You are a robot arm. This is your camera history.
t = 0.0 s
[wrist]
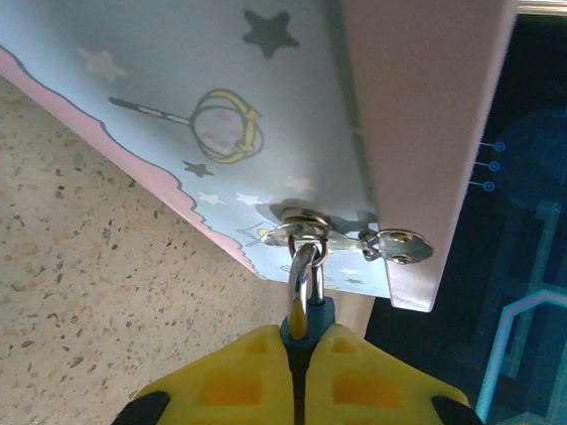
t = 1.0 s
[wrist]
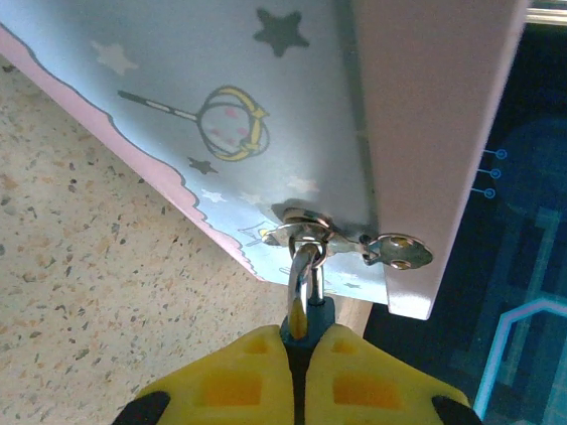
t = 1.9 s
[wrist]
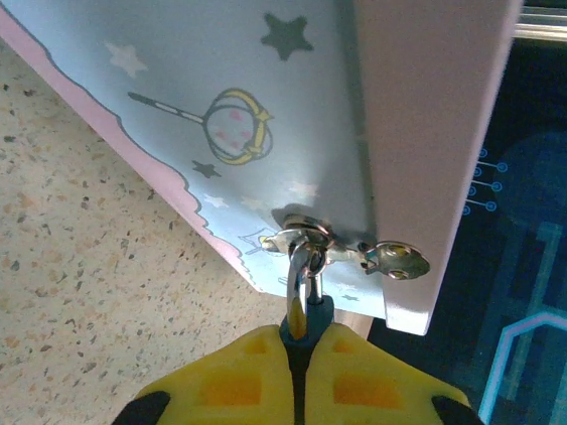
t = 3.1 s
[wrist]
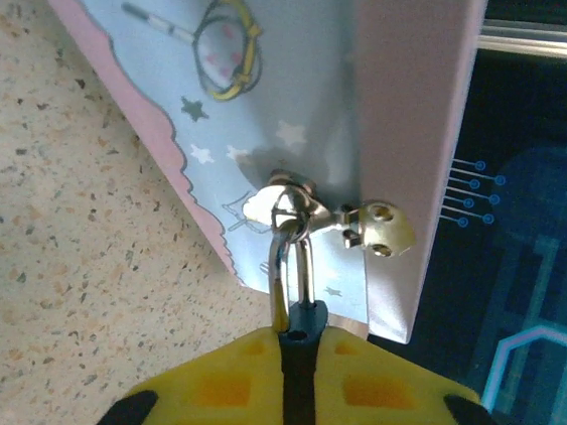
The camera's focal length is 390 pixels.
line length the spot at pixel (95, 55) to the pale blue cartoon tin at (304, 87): 1.8 inches.
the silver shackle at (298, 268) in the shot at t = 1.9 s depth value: 3.5 inches.
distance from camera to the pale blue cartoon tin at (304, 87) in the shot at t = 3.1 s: 2.6 inches.
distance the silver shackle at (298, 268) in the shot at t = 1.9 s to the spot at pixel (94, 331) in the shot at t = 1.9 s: 3.1 inches.
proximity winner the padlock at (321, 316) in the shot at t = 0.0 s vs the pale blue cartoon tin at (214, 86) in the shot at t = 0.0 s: The pale blue cartoon tin.
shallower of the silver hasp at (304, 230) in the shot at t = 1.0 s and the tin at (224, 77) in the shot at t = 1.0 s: The tin.
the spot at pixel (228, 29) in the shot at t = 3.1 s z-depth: 2.5 inches.
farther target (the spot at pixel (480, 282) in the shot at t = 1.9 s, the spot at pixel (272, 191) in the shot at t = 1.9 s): The spot at pixel (480, 282) in the shot at t = 1.9 s.
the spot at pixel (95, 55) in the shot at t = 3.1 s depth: 3.1 inches.
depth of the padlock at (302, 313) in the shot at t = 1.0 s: 3.3 inches.
